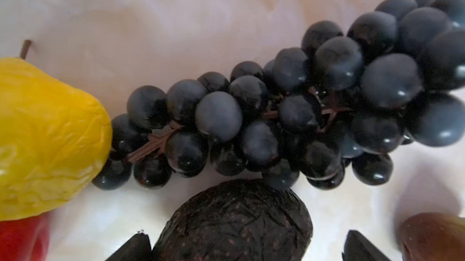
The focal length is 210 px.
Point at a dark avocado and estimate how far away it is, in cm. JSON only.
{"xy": [226, 252], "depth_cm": 7.7}
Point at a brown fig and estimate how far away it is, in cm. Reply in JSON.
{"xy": [459, 259], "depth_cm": 11.3}
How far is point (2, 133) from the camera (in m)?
0.06
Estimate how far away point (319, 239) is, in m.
0.14
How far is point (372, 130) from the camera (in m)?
0.08
